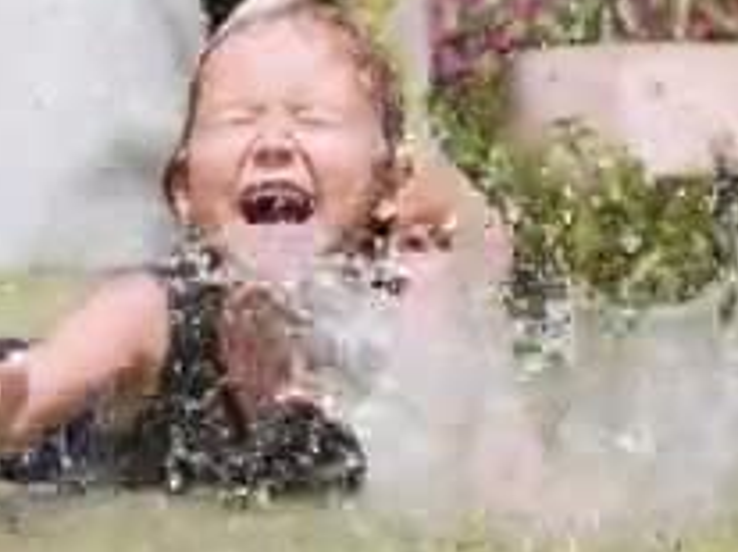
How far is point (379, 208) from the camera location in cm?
568

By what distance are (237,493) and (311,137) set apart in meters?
0.54

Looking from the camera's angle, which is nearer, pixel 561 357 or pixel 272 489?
pixel 272 489

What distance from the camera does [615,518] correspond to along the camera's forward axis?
531 cm

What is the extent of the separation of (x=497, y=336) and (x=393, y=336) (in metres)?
0.30

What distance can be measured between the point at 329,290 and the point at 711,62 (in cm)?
917

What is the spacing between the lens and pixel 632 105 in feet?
46.7

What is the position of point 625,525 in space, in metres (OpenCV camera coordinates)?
(0.34, 0.33, 5.22)

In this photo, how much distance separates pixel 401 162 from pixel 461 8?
11190mm

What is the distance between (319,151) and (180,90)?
641cm

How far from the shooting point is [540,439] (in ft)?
19.5

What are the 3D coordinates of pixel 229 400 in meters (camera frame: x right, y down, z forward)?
(-0.20, 0.18, 5.72)

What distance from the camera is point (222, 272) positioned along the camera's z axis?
5.50 m

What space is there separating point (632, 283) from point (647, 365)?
3346 mm

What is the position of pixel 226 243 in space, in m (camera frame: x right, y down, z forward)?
(-0.20, -0.05, 5.54)

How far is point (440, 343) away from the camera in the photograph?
580 cm

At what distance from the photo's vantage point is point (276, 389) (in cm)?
570

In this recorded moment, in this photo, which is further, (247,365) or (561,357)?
(561,357)

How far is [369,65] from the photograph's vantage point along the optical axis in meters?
5.67

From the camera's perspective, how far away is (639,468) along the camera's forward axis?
6.01 metres
